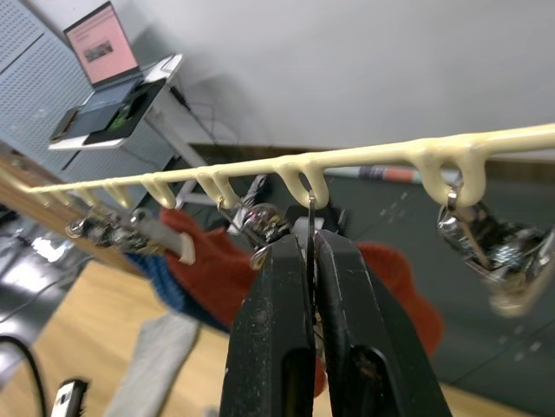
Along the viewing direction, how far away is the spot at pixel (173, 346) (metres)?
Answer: 0.409
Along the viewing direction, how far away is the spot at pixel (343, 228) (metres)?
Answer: 1.172
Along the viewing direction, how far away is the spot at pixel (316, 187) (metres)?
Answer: 0.101
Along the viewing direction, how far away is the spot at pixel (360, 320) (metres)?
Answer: 0.063
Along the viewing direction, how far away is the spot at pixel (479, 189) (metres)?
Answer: 0.079
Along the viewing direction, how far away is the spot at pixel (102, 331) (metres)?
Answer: 0.499
